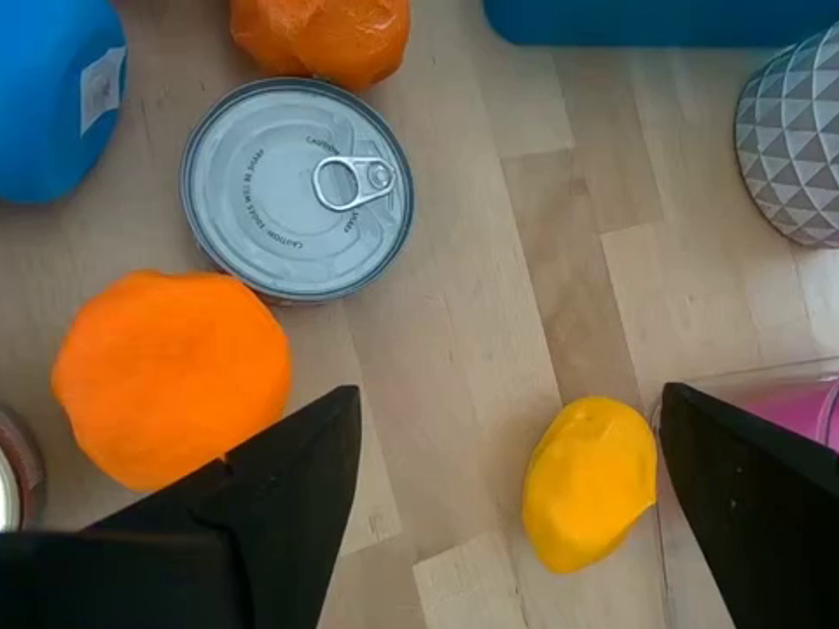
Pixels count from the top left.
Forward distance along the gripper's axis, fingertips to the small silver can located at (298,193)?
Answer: 12.2 centimeters
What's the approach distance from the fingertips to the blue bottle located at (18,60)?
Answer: 7.2 centimeters
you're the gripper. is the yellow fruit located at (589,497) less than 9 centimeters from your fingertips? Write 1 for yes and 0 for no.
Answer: 0
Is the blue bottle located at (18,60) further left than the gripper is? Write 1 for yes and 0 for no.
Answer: 1
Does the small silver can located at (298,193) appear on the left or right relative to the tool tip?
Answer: left
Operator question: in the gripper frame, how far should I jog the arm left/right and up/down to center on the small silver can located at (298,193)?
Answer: left by 7.3 centimeters / up by 2.2 centimeters
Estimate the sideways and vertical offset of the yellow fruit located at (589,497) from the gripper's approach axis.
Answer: right by 4.2 centimeters / down by 10.0 centimeters
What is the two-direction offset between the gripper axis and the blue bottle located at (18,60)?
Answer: left by 13.2 centimeters / up by 6.6 centimeters
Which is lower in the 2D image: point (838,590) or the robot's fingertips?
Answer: point (838,590)
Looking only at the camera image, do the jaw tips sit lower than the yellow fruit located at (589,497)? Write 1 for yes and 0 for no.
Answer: 0
